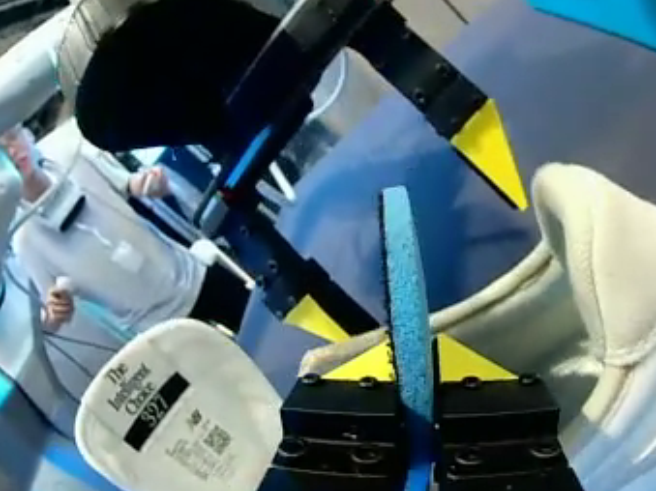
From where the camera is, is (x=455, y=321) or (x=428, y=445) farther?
(x=455, y=321)

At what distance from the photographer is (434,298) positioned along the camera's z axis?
0.29 m

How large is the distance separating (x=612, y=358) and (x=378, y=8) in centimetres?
13.2

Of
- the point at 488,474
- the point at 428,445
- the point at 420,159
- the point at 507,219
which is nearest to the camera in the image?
the point at 488,474

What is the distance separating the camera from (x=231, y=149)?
0.17 meters

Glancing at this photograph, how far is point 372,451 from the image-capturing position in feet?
0.24

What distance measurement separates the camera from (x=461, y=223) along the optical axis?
32.0 cm

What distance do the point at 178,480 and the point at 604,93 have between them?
361 mm

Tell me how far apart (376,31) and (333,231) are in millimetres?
434

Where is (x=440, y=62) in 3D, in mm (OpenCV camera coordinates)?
(36, -62, 124)

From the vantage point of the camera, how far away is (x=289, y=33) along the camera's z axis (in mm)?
132

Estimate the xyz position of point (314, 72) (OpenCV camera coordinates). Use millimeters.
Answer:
(-7, -64, 143)

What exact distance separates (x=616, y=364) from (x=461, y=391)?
3.4cm

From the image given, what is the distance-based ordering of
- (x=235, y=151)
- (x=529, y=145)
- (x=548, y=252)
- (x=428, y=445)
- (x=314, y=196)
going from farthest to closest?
(x=314, y=196)
(x=529, y=145)
(x=235, y=151)
(x=548, y=252)
(x=428, y=445)

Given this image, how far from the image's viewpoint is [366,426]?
0.08 metres

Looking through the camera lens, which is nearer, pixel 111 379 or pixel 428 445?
pixel 428 445

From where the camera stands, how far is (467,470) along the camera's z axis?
0.213ft

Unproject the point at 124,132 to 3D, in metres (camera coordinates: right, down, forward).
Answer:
(-0.073, -0.036, 0.127)

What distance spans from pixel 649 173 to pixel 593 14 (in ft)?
0.71

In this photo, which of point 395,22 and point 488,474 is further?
point 395,22

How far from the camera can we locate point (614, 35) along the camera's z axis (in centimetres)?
27.1

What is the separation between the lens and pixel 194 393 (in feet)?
0.47

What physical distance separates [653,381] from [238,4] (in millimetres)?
163
